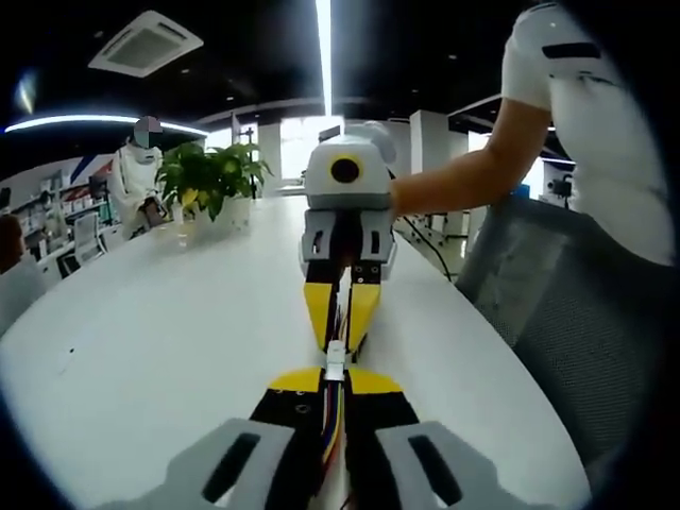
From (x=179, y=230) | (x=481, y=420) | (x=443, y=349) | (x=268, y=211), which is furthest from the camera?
(x=268, y=211)

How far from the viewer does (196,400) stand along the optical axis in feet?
0.46

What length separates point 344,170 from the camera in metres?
0.18

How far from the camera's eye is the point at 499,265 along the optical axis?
0.27 m

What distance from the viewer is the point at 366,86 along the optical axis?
335.4cm

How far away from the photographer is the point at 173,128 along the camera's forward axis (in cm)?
349.9

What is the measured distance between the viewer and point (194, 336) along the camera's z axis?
0.22 m

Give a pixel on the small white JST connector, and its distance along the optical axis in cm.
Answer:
(335, 359), 12.6 cm

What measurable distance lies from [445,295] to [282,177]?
5434 millimetres

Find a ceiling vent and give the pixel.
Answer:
[146, 45]

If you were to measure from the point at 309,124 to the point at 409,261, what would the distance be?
217.42 inches

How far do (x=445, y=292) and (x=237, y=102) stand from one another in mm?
5436

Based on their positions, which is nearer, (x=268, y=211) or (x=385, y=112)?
(x=268, y=211)

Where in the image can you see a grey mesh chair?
(564, 308)

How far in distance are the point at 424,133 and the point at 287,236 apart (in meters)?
5.01

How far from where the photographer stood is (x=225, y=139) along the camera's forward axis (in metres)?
4.60

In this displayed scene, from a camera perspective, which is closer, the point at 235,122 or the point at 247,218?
the point at 247,218

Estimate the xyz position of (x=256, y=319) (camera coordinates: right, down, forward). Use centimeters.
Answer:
(-10.0, 6.7, 26.1)

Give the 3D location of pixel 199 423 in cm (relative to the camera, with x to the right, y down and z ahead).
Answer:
(-11.0, 12.6, 11.9)

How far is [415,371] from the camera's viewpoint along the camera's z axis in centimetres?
18.1
